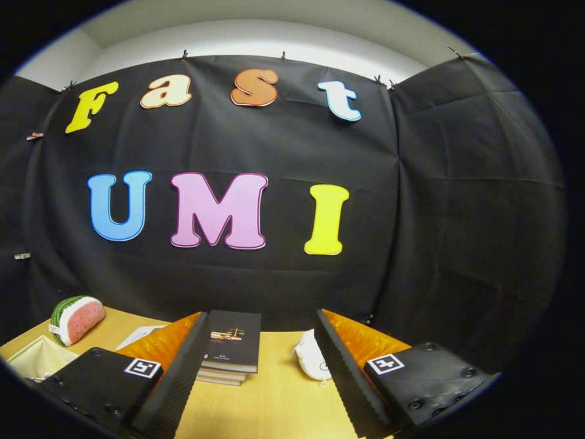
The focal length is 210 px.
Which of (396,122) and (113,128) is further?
(396,122)

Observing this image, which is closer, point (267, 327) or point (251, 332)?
point (251, 332)

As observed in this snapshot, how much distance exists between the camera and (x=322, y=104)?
83.2 cm

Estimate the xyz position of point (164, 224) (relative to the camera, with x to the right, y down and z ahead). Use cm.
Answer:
(-47.7, 1.5, 70.2)

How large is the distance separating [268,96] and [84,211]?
0.994 metres

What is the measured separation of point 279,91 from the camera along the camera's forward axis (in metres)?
0.785

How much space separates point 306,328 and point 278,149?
2.603ft

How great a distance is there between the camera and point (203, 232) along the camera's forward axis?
2.435 ft

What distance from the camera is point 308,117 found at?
81.9 centimetres

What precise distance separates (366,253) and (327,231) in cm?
23.4

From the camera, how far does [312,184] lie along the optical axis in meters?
0.834

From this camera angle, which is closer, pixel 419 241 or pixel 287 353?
pixel 287 353

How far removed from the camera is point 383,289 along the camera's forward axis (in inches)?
38.03

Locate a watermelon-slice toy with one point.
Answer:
(75, 318)

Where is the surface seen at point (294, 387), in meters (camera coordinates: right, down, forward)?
(0.026, 0.476, 0.371)

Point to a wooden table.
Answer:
[264,398]

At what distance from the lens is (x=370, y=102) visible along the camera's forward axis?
0.893 m

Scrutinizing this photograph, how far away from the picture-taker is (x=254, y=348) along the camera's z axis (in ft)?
1.365

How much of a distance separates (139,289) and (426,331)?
47.82 inches
